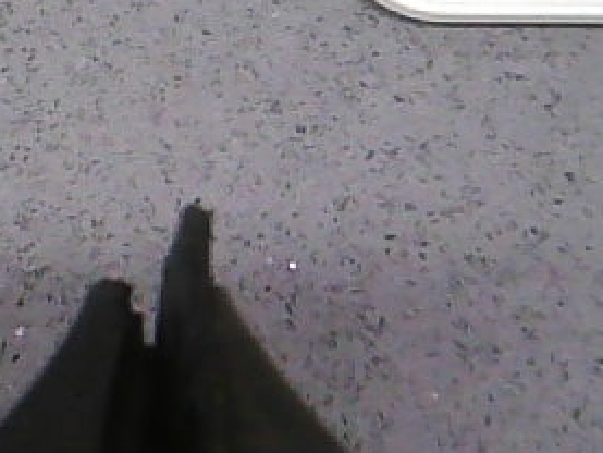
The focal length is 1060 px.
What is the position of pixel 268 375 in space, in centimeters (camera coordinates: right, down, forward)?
(-0.3, 1.4, 10.1)

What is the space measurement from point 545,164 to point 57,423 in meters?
0.252

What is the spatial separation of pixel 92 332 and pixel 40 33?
221 mm

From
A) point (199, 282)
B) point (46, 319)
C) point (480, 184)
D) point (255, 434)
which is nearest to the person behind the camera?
point (255, 434)

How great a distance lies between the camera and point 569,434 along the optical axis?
297mm

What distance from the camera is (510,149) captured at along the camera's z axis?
321 mm

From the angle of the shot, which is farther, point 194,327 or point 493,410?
point 493,410

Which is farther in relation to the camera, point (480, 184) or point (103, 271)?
point (480, 184)

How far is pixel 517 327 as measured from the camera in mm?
305

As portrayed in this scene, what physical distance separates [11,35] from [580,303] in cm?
17.9

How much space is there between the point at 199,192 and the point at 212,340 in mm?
199

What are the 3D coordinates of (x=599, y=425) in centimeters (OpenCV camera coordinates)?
(7.7, 5.1, 29.9)

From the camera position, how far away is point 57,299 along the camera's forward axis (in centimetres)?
28.7

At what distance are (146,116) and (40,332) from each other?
0.069m

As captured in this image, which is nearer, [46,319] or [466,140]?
[46,319]

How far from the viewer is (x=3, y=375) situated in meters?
0.279

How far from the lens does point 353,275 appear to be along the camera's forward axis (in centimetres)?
30.1

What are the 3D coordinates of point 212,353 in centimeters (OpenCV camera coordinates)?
(-0.9, 1.2, 10.3)

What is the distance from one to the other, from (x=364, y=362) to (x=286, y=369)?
0.83 inches

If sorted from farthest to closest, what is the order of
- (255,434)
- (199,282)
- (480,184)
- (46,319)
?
(480,184)
(46,319)
(199,282)
(255,434)

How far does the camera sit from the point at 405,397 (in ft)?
0.963

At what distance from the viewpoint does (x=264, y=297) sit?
0.970ft

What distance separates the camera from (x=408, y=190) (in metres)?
0.312
